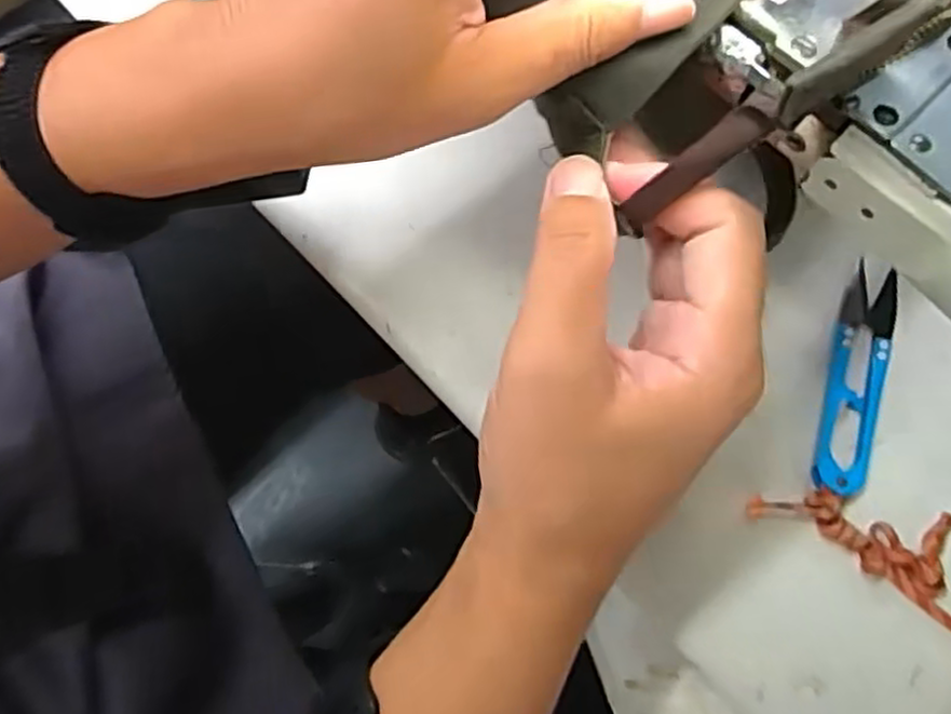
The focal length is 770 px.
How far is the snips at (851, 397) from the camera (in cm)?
31.1
